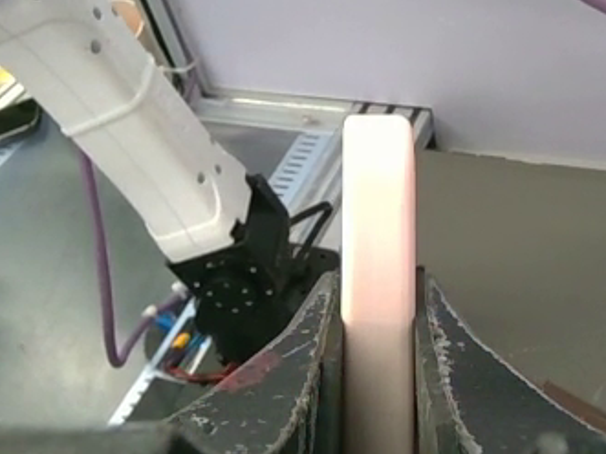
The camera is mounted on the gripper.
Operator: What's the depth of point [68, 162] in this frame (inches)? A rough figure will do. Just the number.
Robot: 33
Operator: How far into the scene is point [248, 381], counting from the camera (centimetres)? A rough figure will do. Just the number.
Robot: 9
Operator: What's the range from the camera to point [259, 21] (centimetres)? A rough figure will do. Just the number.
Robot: 77
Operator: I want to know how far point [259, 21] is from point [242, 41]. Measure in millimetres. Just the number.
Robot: 41
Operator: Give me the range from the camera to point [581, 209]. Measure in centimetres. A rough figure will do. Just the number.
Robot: 61
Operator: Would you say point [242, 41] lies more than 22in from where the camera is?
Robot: Yes
